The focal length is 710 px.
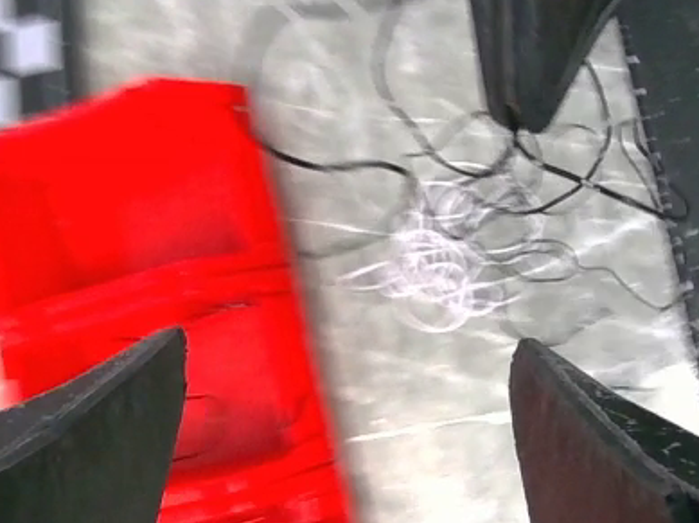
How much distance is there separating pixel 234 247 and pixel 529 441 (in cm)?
36.6

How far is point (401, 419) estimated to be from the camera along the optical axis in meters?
0.442

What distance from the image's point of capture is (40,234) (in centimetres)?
48.4

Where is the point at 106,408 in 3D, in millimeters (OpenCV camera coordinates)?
(-37, 22, 108)

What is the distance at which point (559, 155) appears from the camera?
1.423ft

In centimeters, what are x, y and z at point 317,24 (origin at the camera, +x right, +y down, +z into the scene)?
(-2.2, -16.1, 47.8)

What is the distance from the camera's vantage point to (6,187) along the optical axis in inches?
18.35

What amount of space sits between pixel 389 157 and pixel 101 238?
21.0cm

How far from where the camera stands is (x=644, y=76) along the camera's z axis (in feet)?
1.392

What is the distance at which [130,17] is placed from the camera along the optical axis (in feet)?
1.680

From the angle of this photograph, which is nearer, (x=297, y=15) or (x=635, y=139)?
(x=635, y=139)

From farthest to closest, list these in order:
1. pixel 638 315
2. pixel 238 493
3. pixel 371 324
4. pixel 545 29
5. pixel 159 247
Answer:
pixel 159 247 > pixel 371 324 > pixel 638 315 > pixel 238 493 > pixel 545 29

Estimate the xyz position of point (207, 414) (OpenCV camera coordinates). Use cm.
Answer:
(-9.4, 10.1, 46.9)

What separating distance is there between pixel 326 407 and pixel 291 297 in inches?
3.04

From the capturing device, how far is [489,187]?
0.442 metres

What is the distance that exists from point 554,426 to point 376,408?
0.342 m

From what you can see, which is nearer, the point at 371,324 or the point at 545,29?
the point at 545,29

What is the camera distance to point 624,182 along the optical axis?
1.389ft

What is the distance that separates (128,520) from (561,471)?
7.1cm

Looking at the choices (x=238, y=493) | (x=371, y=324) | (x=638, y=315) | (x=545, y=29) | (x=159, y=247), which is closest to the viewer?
(x=545, y=29)

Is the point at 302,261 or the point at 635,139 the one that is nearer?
the point at 635,139

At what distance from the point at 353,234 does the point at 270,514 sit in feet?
0.587

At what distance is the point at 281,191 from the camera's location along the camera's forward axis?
1.553 ft
